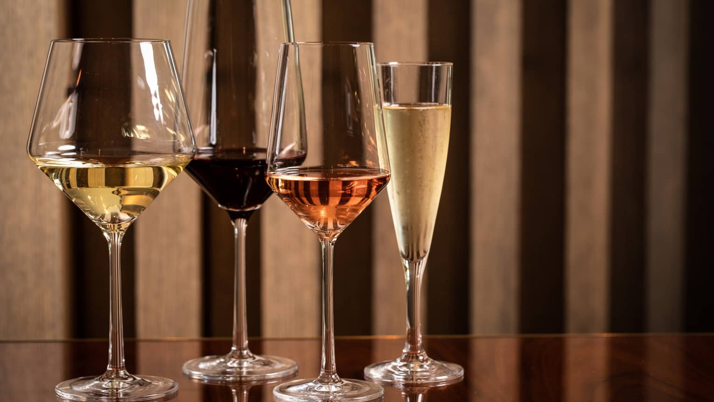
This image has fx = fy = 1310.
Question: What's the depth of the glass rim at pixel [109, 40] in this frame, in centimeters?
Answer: 78.0 cm

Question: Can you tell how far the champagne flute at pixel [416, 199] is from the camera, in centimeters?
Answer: 88.5 cm

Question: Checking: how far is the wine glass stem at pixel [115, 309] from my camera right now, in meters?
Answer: 0.794 m

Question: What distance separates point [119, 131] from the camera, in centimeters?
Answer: 77.4 cm

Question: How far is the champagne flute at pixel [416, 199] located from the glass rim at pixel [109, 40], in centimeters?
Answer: 23.5 cm

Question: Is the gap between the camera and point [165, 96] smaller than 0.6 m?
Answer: no

